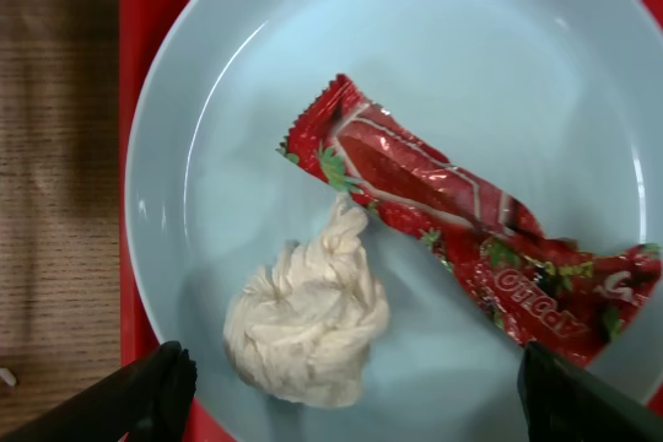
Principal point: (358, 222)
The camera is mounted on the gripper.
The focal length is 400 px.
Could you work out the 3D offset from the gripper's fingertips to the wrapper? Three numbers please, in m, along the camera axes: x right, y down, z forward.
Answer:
(0.029, -0.037, 0.019)
